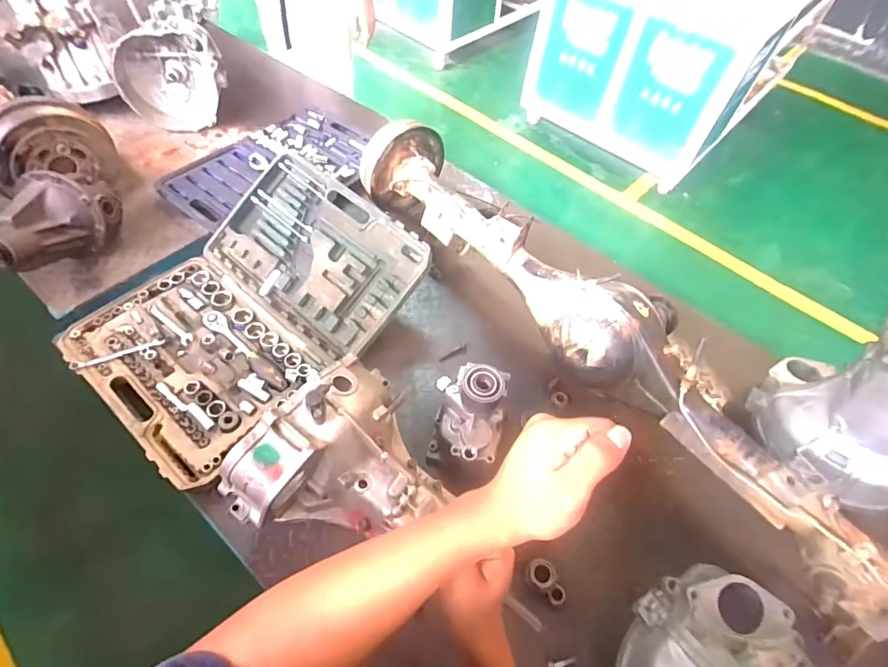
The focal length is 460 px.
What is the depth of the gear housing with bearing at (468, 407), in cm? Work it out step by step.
Opposite edges: (477, 363), (465, 461)
Real size: about 18.0 cm
Size in pixels = sqrt((477 - 465)^2 + (461 - 363)^2) = 99 px
Depth = focal length * real size / size in pixels = 460 * 18.0 / 99 = 83.6 cm
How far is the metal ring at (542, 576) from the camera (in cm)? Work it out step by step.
Opposite edges: (542, 558), (542, 590)
Real size: about 5.3 cm
Size in pixels = 590 - 558 = 32 px
Depth = focal length * real size / size in pixels = 460 * 5.3 / 32 = 76.2 cm
